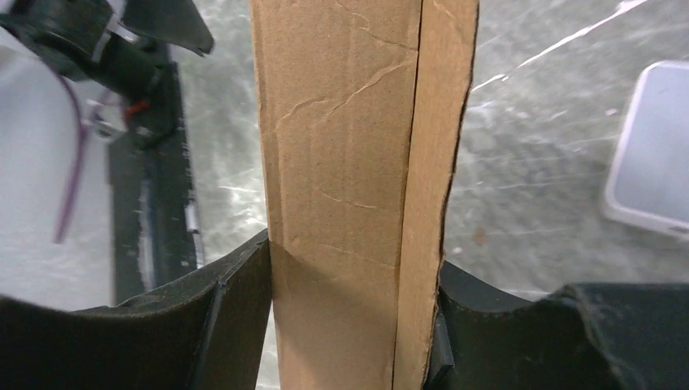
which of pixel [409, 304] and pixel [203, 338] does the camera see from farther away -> Pixel [409, 304]
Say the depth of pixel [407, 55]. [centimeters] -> 8.4 cm
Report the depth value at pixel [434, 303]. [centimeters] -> 7.5 cm
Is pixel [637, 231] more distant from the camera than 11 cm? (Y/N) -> Y
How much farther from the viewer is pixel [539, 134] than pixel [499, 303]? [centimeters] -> 19.2 cm
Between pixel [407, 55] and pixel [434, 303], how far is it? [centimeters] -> 5.7 cm
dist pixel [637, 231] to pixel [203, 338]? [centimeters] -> 25.6 cm
